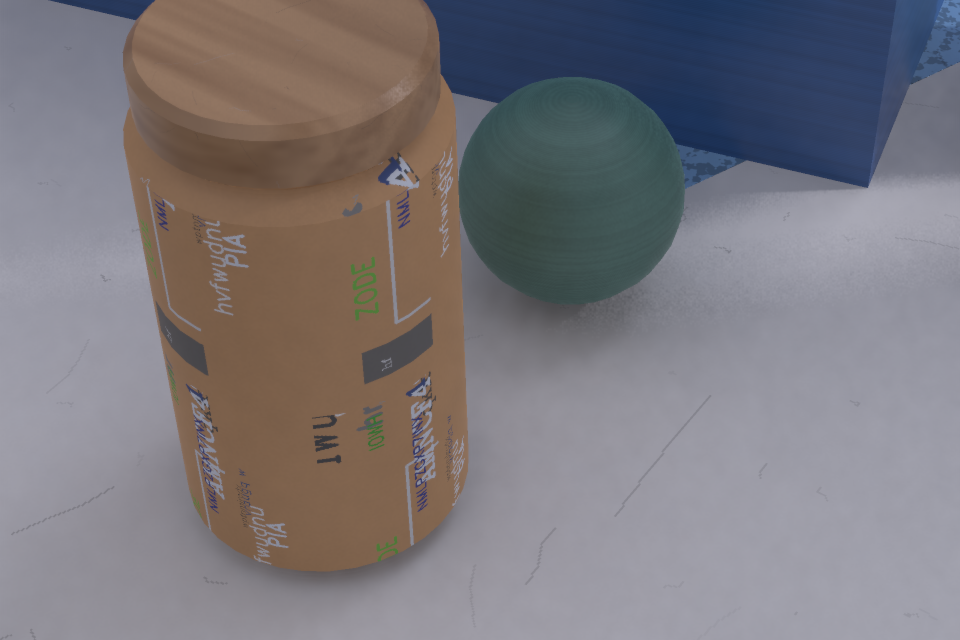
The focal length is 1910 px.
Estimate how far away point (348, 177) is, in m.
0.354
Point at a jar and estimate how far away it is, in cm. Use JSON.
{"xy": [304, 268], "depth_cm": 35.9}
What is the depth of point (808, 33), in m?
0.495
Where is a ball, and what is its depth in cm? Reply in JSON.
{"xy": [571, 190], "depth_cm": 45.0}
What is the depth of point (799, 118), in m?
0.514
